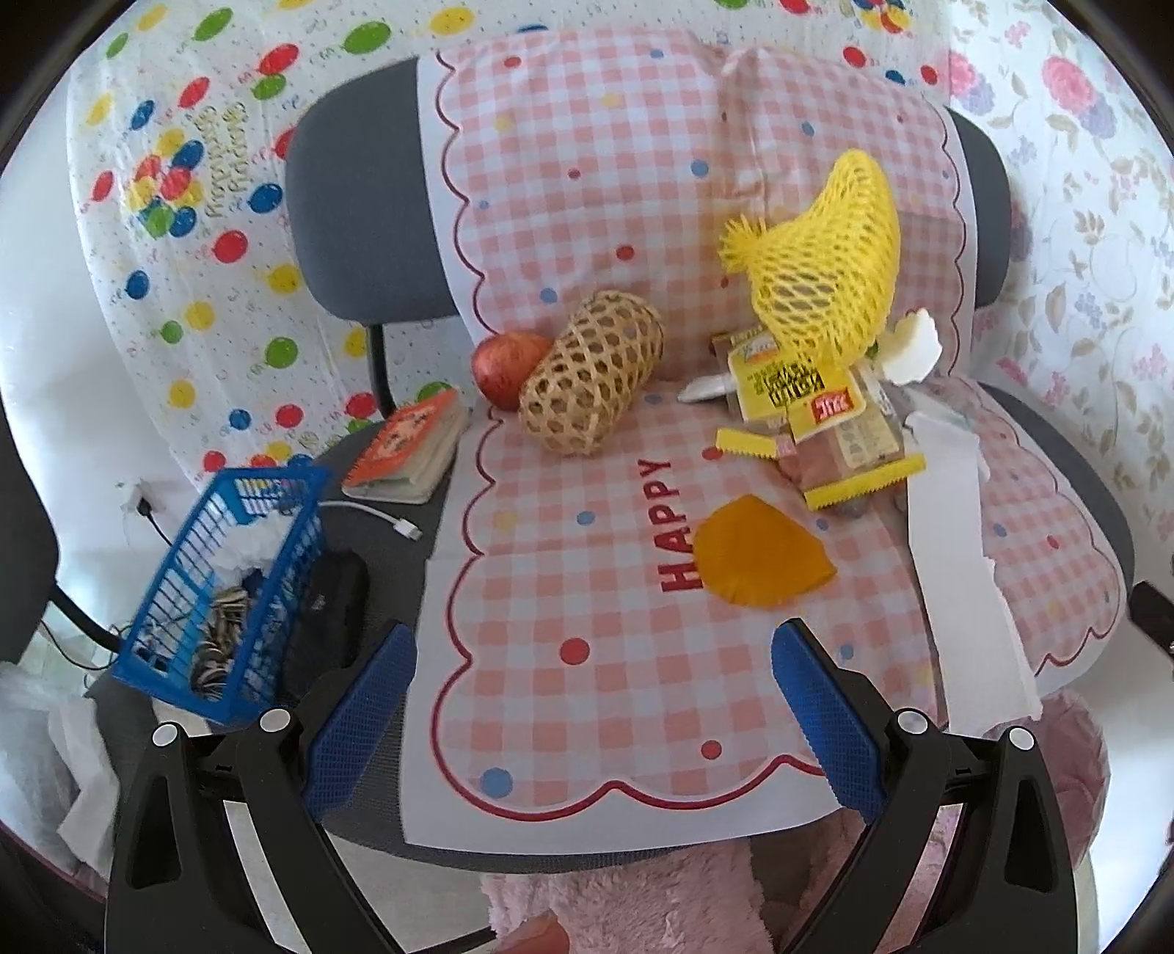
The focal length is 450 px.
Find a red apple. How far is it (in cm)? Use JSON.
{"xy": [505, 368], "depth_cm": 36.0}
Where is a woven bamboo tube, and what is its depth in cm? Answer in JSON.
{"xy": [591, 382], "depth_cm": 29.2}
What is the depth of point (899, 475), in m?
0.214
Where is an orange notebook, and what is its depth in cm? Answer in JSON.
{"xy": [410, 456], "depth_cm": 30.4}
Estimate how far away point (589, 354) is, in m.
0.305
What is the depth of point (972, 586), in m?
0.209
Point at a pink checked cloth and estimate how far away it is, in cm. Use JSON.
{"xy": [588, 588], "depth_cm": 24.6}
